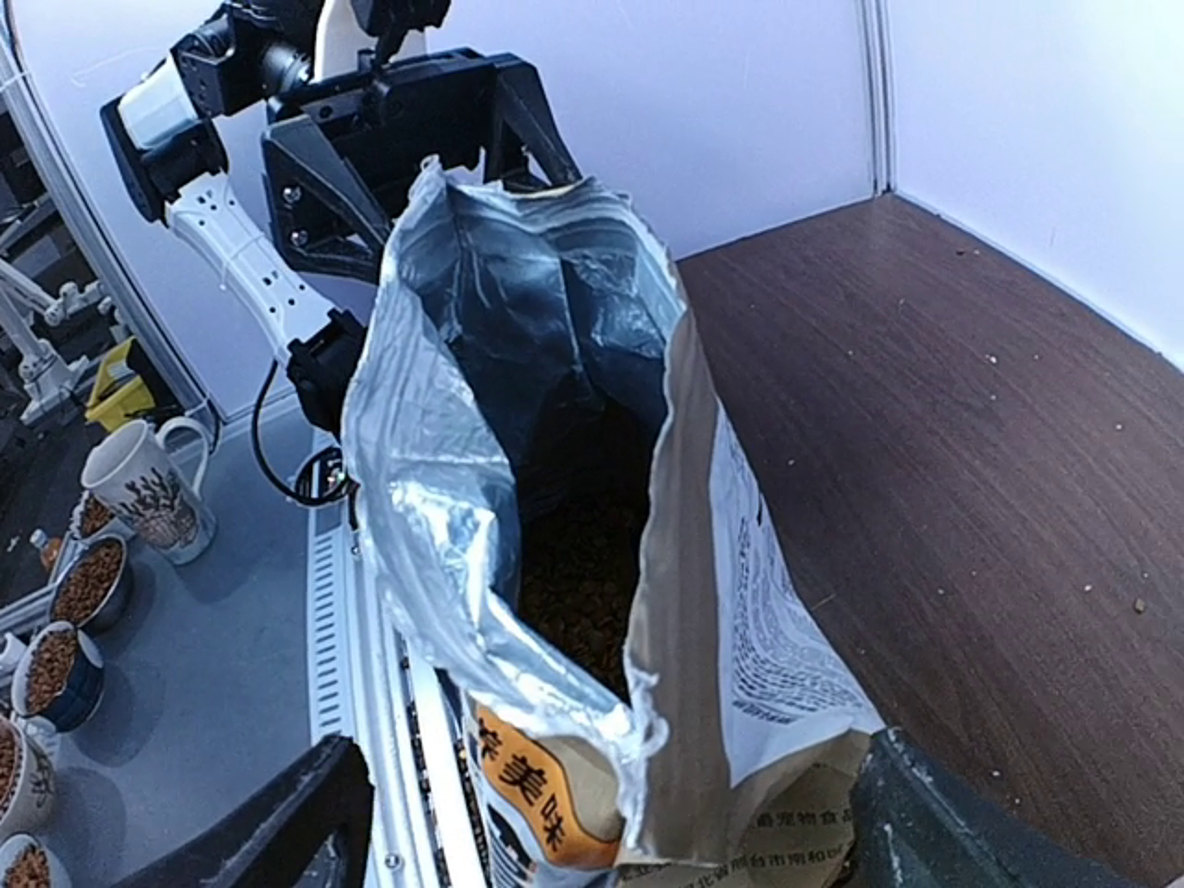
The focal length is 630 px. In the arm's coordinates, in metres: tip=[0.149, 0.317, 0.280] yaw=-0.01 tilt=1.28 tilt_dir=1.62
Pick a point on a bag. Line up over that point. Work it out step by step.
Bag: at (531, 378)
Spot straight below the gripper: (626, 796)
Offset right in the image ≈ -0.036 m
Offset up in the image ≈ 0.164 m
Image right, in the arm's axes = (cos(yaw), sin(yaw)) = (cos(-0.01), sin(-0.01)) = (1.000, -0.010)
Image up, in the arm's axes = (-sin(yaw), cos(yaw)) = (0.010, 1.000)
Move = offset right · image right + offset up · image up = -0.036 · (1.000, -0.010) + 0.164 · (0.010, 1.000) = (-0.034, 0.164) m
Goal = tip + move = (0.149, 0.317) + (-0.034, 0.164) = (0.115, 0.481) m
Distance to move = √((-0.034)² + 0.164²) = 0.167 m
Lined up to begin with (within 0.02 m)? 0.167 ≥ 0.02, so no
